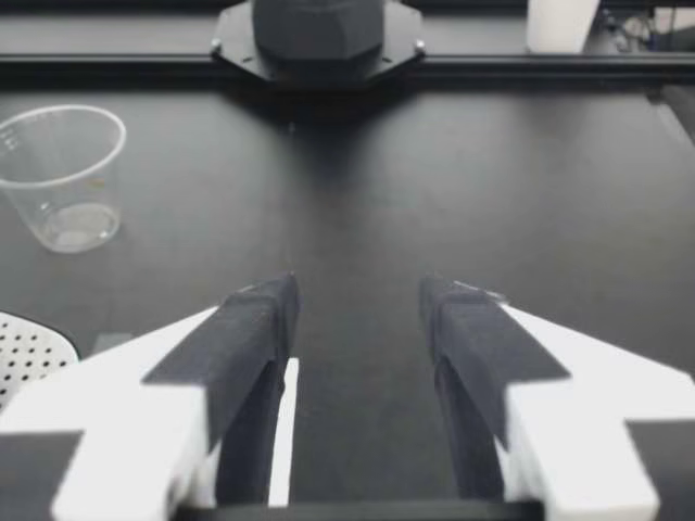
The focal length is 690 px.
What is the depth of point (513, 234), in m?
0.485
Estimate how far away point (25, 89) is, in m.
0.631
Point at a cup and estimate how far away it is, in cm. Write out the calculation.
Pixel: (59, 151)
Edges: (62, 105), (62, 252)
Size in pixels = 252 - 105 = 147 px
True size: about 10.0 cm
Depth = focal length * true size / size in pixels = 690 * 10.0 / 147 = 46.9 cm
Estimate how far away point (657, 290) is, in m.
0.445
